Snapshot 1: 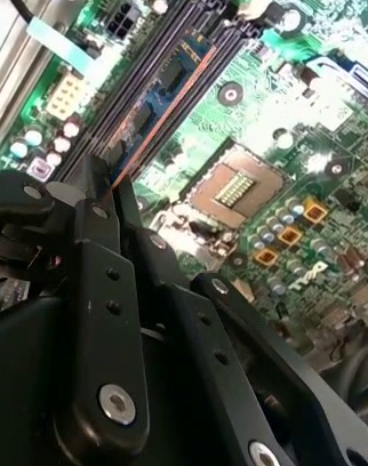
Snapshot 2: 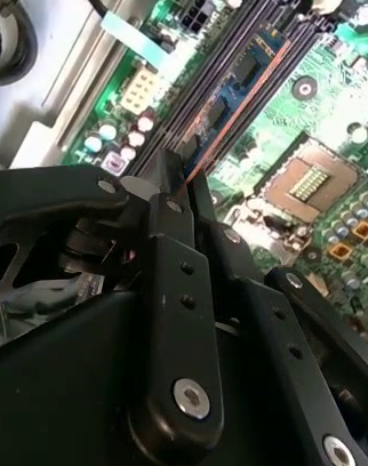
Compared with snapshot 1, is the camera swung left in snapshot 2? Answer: yes
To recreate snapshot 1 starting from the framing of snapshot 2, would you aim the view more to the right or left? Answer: right
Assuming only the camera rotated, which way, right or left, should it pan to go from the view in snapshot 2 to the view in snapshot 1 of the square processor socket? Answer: right
